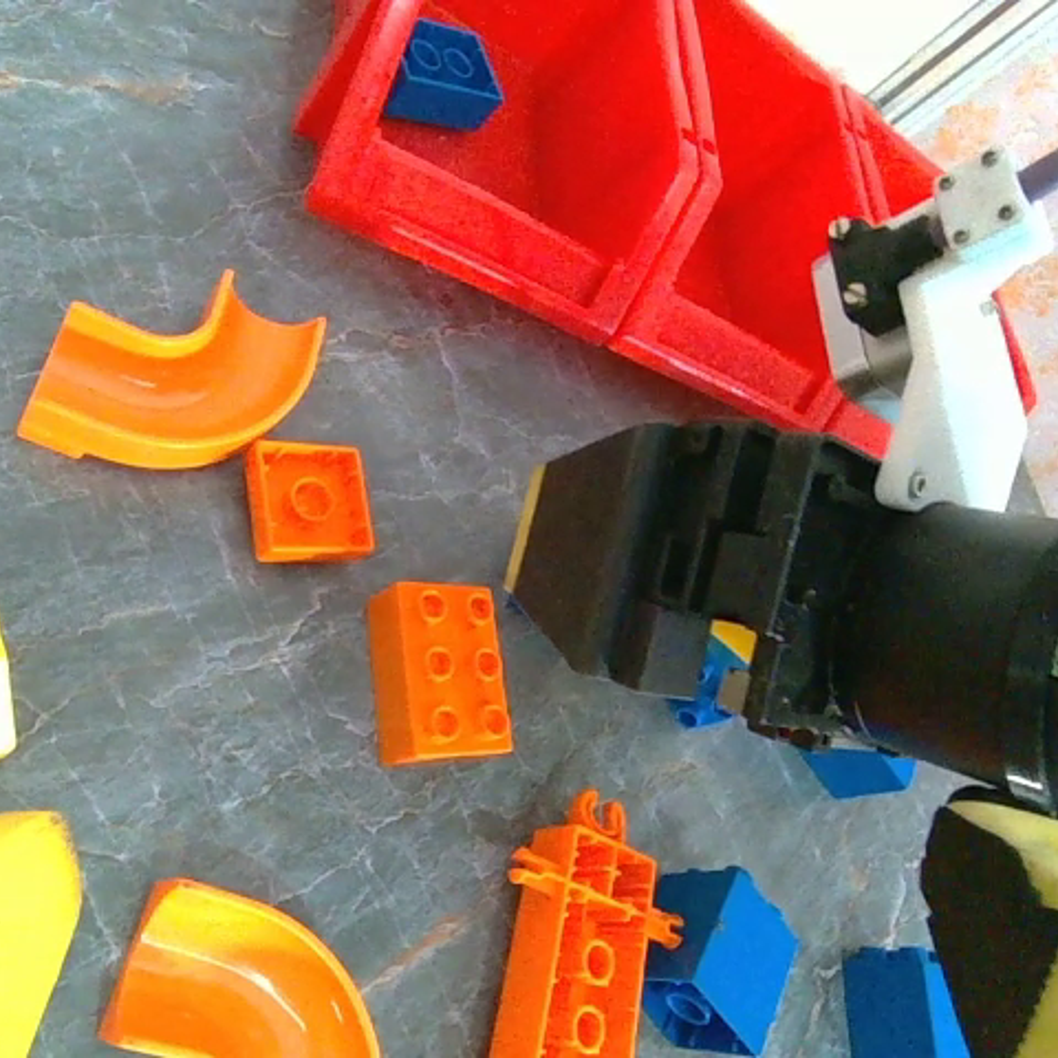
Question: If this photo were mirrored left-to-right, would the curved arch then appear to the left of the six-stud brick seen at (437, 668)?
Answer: No.

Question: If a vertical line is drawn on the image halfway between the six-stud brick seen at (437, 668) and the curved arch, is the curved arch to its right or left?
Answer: Left.

